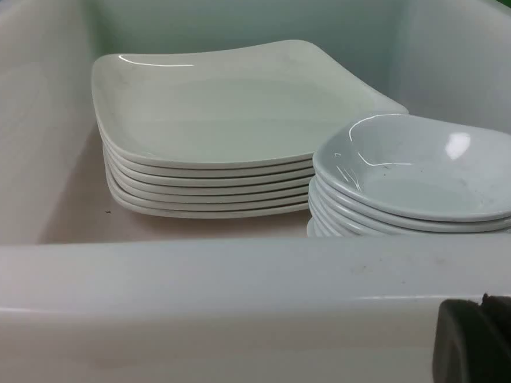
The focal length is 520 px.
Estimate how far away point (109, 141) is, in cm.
35.7
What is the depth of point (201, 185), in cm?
35.4
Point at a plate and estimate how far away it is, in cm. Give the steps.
Location: (237, 108)
Opposite edges: (96, 118), (382, 94)
Size in pixels = √((382 - 96)² + (118 - 94)²) = 287 px
Physical size ≈ 23.5 cm
Distance = focal length · physical size / size in pixels = 520 · 23.5 / 287 = 42.6 cm
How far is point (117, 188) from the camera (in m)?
0.372
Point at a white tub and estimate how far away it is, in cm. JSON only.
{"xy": [278, 320], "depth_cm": 13.8}
